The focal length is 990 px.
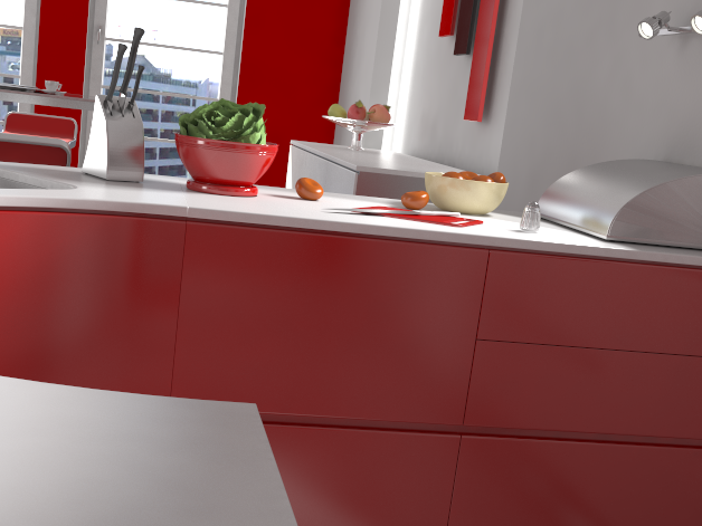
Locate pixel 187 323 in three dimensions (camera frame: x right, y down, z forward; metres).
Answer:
(-0.31, 0.12, 1.89)

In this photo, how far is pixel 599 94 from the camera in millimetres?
2934

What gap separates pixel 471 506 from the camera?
208cm

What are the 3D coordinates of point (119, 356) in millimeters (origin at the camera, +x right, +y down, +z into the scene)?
(-441, 178, 1863)

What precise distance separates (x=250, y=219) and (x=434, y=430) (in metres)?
0.59

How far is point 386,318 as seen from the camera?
6.45 ft

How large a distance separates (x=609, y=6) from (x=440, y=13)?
250cm

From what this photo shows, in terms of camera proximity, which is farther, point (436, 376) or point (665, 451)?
point (665, 451)

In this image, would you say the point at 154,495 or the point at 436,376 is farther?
the point at 436,376

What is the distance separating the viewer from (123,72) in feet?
21.7

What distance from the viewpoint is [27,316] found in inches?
69.3

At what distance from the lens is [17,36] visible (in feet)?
21.1

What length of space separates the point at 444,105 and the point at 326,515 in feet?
11.2

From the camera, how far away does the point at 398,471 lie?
2031 mm

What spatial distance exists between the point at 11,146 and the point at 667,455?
2600 mm

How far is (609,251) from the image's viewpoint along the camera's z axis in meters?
2.04

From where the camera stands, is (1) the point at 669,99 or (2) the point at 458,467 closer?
(2) the point at 458,467

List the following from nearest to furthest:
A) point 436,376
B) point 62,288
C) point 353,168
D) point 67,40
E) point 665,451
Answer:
point 62,288, point 436,376, point 665,451, point 353,168, point 67,40

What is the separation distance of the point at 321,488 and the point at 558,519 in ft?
1.73

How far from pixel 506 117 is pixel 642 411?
1.75 meters

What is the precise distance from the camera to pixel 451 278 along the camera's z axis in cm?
198

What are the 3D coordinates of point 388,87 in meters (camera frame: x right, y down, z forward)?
(0.22, -1.03, 5.89)

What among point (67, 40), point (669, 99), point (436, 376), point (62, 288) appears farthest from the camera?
point (67, 40)
